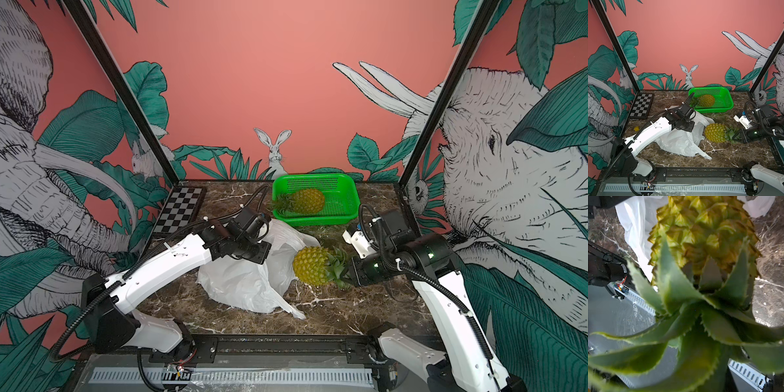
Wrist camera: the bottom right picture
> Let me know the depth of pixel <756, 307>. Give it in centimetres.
That's 33.4 cm.
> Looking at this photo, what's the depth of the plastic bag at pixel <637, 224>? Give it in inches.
That's 11.3 in.
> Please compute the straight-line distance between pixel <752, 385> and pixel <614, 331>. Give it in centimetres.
I'd say 57.9 cm.
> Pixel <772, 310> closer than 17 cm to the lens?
nope
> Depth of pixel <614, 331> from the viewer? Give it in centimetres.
67.1 cm.
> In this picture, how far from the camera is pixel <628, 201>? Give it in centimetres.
It's roughly 26.1 cm from the lens.
